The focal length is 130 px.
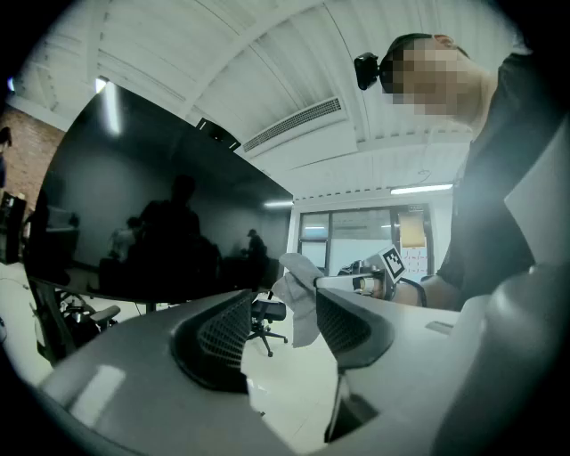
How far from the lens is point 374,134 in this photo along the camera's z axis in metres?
1.417

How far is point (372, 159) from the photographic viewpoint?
6.191ft

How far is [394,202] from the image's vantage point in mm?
2710

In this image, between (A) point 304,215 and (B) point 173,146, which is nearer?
(B) point 173,146

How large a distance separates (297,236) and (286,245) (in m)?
3.121

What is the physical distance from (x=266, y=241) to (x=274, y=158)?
61.96 inches

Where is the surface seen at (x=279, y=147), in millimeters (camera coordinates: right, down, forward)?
(-67, -1043, 1648)

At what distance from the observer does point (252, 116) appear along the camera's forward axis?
1.508 meters

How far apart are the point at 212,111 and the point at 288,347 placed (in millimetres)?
3436

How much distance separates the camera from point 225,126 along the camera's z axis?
65.74 inches

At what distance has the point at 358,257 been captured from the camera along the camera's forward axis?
303.5 centimetres

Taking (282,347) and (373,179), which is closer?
(282,347)

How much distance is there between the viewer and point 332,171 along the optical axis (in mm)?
2423

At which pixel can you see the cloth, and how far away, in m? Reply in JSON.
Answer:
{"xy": [299, 293], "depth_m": 0.256}

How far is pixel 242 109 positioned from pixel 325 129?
1.114 m

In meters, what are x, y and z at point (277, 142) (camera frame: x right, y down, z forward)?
(-0.089, -1.077, 1.592)

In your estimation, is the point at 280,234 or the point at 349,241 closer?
the point at 280,234

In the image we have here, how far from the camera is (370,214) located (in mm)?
3108
